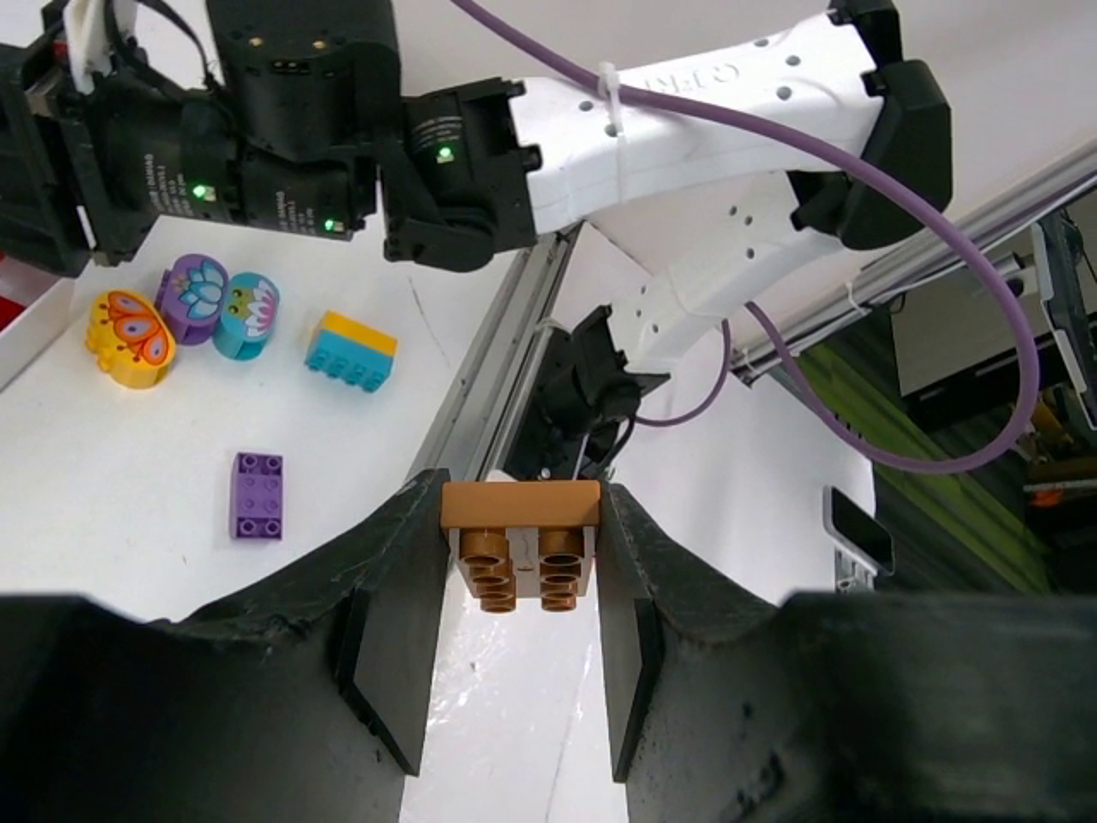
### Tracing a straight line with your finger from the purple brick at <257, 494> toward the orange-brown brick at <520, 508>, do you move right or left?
right

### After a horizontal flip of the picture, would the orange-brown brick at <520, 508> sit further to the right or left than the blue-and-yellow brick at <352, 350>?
left

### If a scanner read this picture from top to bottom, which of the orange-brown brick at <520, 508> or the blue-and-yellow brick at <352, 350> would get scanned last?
the orange-brown brick

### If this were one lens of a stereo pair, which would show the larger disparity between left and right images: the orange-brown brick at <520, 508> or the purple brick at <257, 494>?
the orange-brown brick

